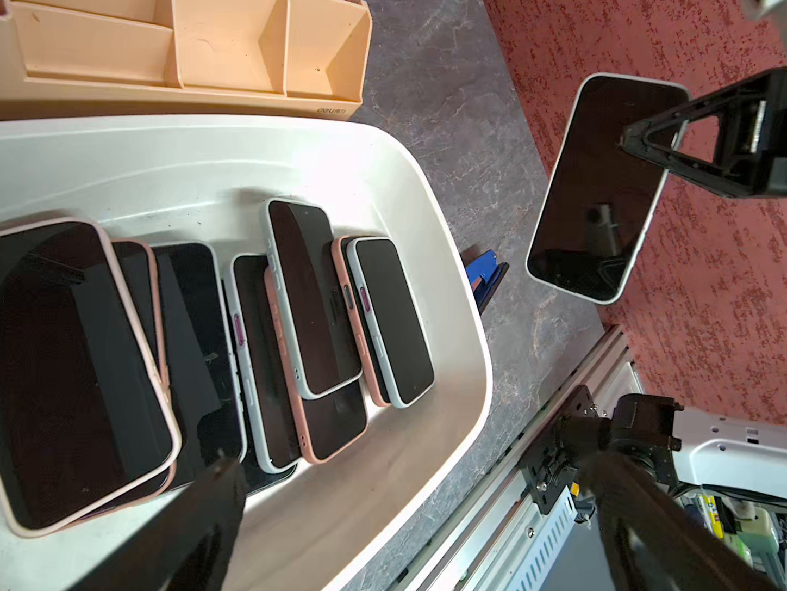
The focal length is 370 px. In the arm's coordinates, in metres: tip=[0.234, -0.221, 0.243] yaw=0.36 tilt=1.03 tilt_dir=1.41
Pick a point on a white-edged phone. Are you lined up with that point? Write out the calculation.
White-edged phone: at (319, 335)
Spot straight below the gripper: (225, 440)
Offset right in the picture: about 0.056 m
Offset up in the picture: about 0.071 m
Picture right, in the arm's axes = (cos(yaw), sin(yaw)) = (cos(0.36), sin(0.36)) = (0.936, 0.352)
Picture up, in the arm's axes = (-sin(yaw), cos(yaw)) = (-0.352, 0.936)
Move = offset right * picture right + offset up * picture up = 0.056 * (0.936, 0.352) + 0.071 * (-0.352, 0.936) = (0.027, 0.086) m
New position = tip + move = (0.234, -0.221) + (0.027, 0.086) = (0.261, -0.135) m
Length of the move = sqrt(0.027^2 + 0.086^2) = 0.090 m
Lined up (within 0.02 m)? 0.090 >= 0.02, so no
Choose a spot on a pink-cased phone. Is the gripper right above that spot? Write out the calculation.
Pink-cased phone: at (337, 245)
Spot straight below the gripper: (225, 440)
Offset right in the picture: about 0.067 m
Offset up in the picture: about 0.149 m
Picture right, in the arm's axes = (cos(yaw), sin(yaw)) = (cos(0.36), sin(0.36)) = (0.936, 0.352)
Picture up, in the arm's axes = (-sin(yaw), cos(yaw)) = (-0.352, 0.936)
Move = offset right * picture right + offset up * picture up = 0.067 * (0.936, 0.352) + 0.149 * (-0.352, 0.936) = (0.010, 0.163) m
New position = tip + move = (0.234, -0.221) + (0.010, 0.163) = (0.244, -0.058) m
Length of the move = sqrt(0.010^2 + 0.163^2) = 0.163 m
Lined up (within 0.02 m)? 0.163 >= 0.02, so no
